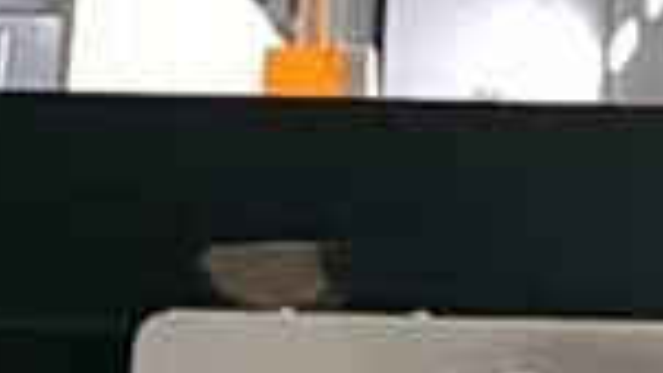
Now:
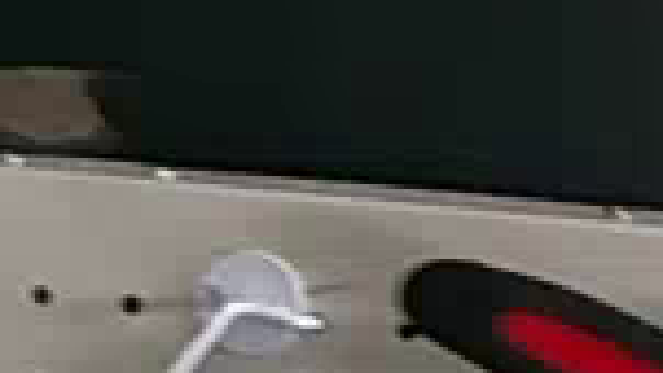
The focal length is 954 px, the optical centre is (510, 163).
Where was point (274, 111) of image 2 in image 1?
[492, 263]
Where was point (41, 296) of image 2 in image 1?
out of view
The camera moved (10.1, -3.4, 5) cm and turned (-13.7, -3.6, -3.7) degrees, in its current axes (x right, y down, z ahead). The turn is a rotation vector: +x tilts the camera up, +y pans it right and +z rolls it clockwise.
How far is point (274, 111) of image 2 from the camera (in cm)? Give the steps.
Same point in image 1: (492, 263)
Lens distortion: small
Without the rotation = (492, 263) rotated by (13.7, 3.6, 3.7) degrees = (553, 34)
Disparity in x = 553 - 274 = 279 px
Pixels from centre = 553 - 510 = 43 px
Depth = (focal length · move right - pixels from centre · move ahead) / disparity = (954 · 10.1 - 43 · 5) / 279 = (9635.4 - 215) / 279 = 9420.4 / 279 = 33.8 cm
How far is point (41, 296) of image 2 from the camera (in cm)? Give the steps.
Same point in image 1: out of view, so can't triangulate
Depth ≈ 30.2 cm
